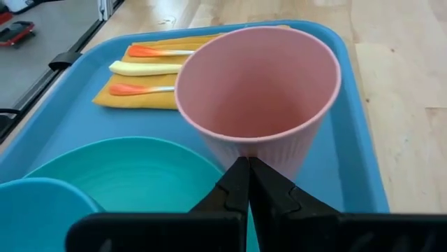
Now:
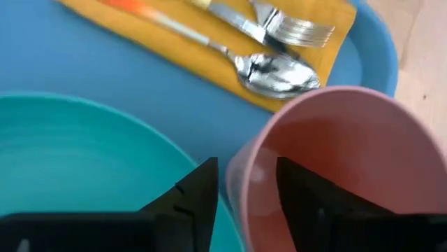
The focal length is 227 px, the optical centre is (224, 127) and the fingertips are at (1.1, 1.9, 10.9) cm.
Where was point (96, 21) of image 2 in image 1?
[122, 106]
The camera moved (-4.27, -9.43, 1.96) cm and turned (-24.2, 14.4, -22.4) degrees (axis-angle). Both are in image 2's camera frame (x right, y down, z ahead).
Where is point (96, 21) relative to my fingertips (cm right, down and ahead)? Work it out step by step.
Same point in image 1: (122, 106)
Lens distortion: small
Corrected for the turn = (122, 106) rotated by (24.2, -14.4, 22.4) degrees = (58, -85)
Disparity in y = -85 - 21 = -106 px
Pixels from centre = -85 - 127 = -212 px
Depth = (focal length · move down - pixels from centre · move ahead) / disparity = (227 · (-9.43) - (-212) · 1.96) / (-106) = (-2140.61 - (-415.52)) / (-106) = -1725.09 / (-106) = 16.3 cm
Right of the camera ≈ -9.4 cm
Down from the camera ≈ -7.6 cm
From the fingertips = (right, down, depth) - fingertips = (-9.4, -7.6, 16.3) - (1.1, 1.9, 10.9) = (-10.5, -9.5, 5.4) cm
If I closed now, would that point be between the fingertips? no
